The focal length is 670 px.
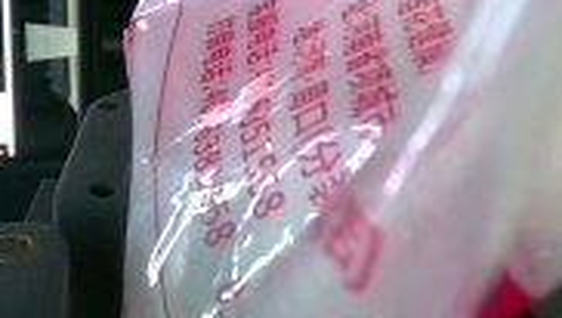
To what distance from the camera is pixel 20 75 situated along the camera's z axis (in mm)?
1978

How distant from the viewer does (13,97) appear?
1978 millimetres

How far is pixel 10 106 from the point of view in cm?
199.0

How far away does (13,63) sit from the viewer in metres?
1.97

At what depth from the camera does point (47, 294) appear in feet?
0.22
